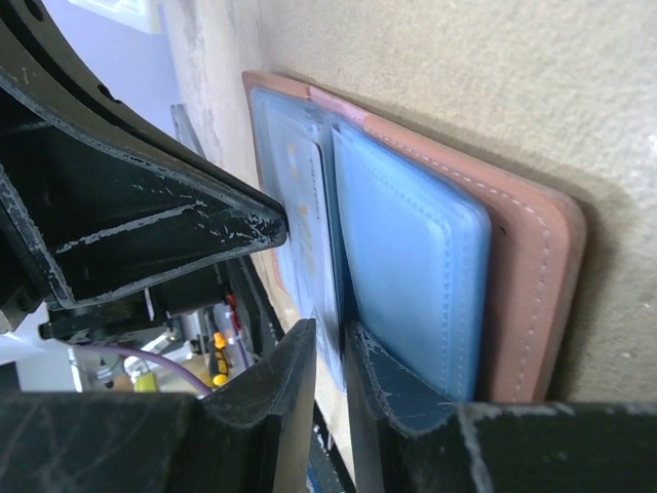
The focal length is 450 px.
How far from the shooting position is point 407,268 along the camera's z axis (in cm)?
9.5

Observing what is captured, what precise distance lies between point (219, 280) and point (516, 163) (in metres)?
0.365

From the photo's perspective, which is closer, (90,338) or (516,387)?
(516,387)

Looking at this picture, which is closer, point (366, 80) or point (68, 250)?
point (366, 80)

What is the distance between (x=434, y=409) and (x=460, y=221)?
3.2 cm

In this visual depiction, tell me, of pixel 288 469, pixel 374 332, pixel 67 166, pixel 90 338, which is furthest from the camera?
pixel 90 338

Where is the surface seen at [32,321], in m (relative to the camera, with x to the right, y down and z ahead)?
(-0.227, 0.058, 0.340)

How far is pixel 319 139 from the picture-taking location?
12.0cm

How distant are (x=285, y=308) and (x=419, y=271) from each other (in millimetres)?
189

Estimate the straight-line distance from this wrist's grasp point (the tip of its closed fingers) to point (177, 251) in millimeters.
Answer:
66

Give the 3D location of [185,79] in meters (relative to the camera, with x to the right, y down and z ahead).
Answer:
(-0.148, -0.172, 0.462)

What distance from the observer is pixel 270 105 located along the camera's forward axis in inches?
6.20

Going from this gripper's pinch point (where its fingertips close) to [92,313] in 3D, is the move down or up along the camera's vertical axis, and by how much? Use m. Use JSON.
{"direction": "down", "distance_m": 0.024}

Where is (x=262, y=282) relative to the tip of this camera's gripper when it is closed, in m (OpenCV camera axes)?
(-0.050, -0.001, 0.191)

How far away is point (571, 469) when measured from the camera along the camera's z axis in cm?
2.9

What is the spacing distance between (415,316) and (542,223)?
4.1 cm

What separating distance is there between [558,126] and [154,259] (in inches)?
5.75

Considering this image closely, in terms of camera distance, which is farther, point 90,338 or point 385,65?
point 90,338

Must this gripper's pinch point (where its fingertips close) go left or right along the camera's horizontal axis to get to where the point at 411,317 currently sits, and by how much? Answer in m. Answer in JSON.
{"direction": "right", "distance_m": 0.018}

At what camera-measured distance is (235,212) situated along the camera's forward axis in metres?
0.164

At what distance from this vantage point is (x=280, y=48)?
0.526ft

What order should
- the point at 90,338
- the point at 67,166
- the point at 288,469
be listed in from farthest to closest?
the point at 90,338
the point at 67,166
the point at 288,469

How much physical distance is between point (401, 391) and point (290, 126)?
8.9cm

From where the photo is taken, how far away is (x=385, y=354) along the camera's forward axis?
0.105 metres

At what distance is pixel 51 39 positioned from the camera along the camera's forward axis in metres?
0.151

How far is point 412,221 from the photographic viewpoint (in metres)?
0.089

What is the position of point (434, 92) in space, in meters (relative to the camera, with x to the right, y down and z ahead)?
(0.020, -0.029, 0.084)
